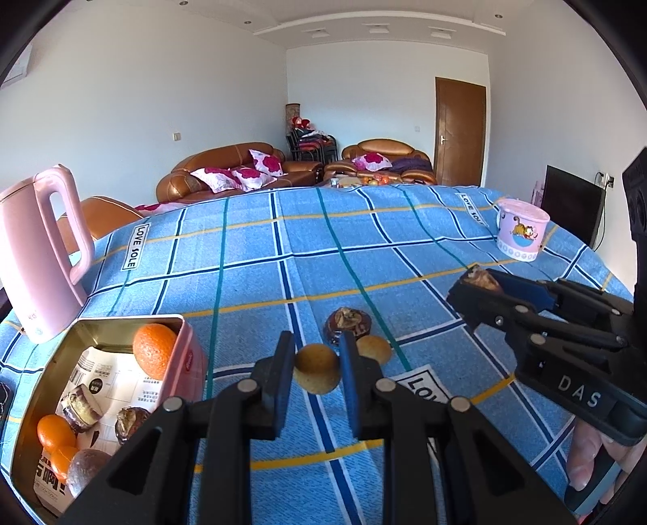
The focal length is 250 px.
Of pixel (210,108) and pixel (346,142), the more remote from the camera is pixel (346,142).
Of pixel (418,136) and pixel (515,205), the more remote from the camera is pixel (418,136).
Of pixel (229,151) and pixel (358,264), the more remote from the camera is pixel (229,151).
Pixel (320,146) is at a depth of 3.43m.
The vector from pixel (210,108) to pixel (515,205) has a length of 3.20m.
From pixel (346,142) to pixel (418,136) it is 1.23m.
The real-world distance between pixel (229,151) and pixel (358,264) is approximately 2.88m.
